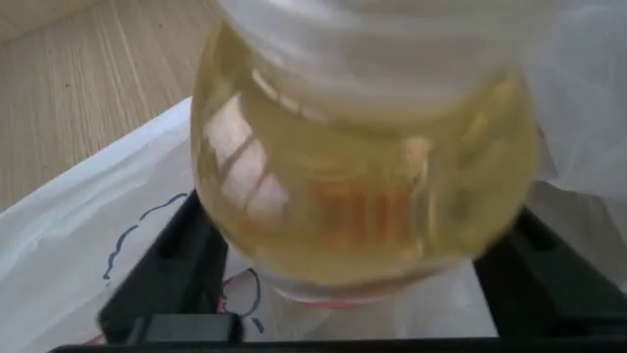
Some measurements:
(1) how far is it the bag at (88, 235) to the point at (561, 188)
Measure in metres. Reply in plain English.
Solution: The vector from the bag at (88, 235) to the point at (561, 188) has a length of 0.299 metres.
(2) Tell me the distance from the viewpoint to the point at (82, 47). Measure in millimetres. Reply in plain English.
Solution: Relative to the camera, the point at (82, 47) sits at a depth of 344 millimetres.
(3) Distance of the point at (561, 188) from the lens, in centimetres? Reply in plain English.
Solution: The point at (561, 188) lies at roughly 17.5 centimetres from the camera.
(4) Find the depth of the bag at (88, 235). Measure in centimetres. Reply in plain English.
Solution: From the viewpoint of this photo, the bag at (88, 235) is 22.3 centimetres away.
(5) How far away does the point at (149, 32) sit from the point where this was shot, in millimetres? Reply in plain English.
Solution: The point at (149, 32) is at a depth of 341 millimetres.
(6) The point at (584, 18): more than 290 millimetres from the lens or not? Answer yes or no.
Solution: no
